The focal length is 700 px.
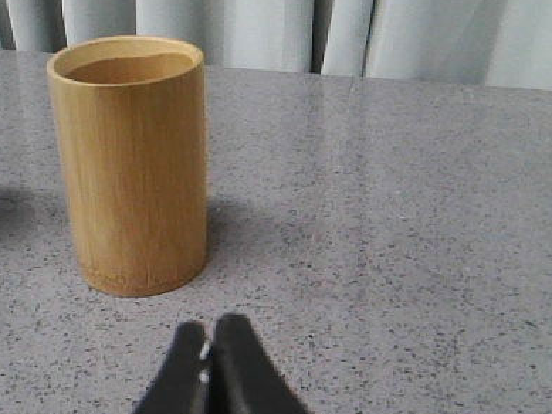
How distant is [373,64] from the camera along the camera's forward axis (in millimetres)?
707

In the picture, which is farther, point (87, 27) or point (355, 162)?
point (87, 27)

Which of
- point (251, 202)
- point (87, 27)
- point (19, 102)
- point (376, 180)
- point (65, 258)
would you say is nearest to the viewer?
point (65, 258)

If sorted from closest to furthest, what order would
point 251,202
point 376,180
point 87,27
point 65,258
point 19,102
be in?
point 65,258 < point 251,202 < point 376,180 < point 19,102 < point 87,27

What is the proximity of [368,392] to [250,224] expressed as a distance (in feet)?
0.511

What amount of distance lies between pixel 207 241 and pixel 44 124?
23.8 cm

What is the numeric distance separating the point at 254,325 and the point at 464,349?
0.107m

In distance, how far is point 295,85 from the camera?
685mm

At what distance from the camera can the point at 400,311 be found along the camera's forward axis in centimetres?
39.4

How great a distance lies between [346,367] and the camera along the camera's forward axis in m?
0.354

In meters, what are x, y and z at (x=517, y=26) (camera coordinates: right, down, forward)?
(0.228, -0.172, 0.688)

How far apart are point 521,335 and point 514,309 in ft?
0.067

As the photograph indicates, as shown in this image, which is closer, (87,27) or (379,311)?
(379,311)

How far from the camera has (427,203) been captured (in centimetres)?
49.8

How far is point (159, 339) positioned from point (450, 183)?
0.856ft

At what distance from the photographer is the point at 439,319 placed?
1.278 ft

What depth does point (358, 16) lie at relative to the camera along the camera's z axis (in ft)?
2.241

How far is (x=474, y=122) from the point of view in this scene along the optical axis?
2.025ft

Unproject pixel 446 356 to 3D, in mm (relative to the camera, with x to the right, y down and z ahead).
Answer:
(85, 75, 366)

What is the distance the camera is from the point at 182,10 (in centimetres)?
73.0

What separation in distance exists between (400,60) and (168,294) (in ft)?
1.324

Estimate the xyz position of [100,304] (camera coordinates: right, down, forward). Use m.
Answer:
(-0.098, 0.054, 0.386)

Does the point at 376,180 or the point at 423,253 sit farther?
the point at 376,180
